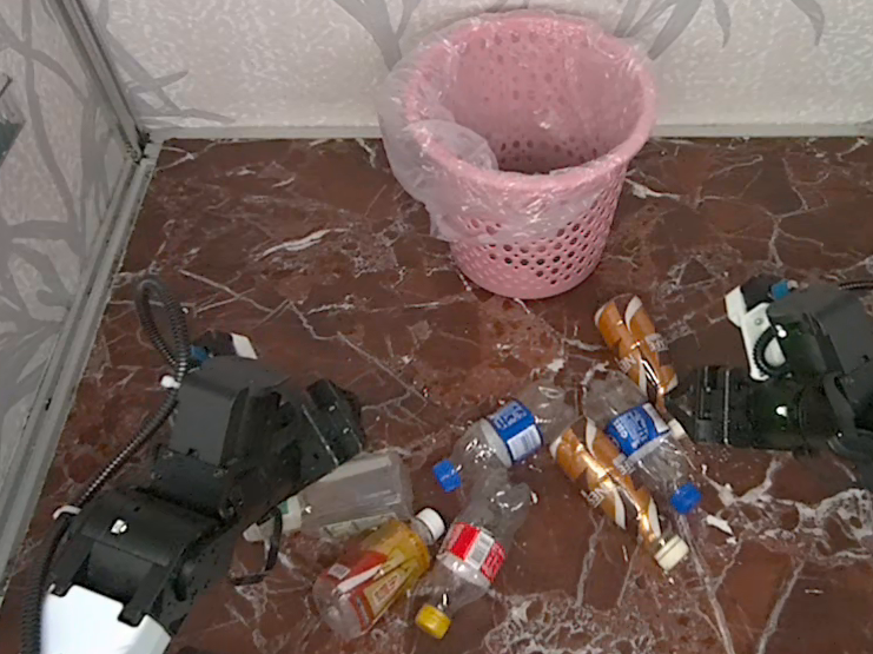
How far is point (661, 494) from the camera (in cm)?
88.5
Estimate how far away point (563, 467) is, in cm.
88.0
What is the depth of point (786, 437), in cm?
68.7
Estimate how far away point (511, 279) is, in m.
1.019
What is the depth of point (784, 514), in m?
0.892
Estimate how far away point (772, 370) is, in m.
0.717
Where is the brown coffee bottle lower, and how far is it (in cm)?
(580, 449), 87.3 cm
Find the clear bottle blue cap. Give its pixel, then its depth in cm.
(511, 434), 89.1 cm
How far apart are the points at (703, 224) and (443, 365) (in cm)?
39.5
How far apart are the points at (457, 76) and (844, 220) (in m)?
0.556
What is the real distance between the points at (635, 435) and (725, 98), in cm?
56.0
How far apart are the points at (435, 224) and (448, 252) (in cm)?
14.8
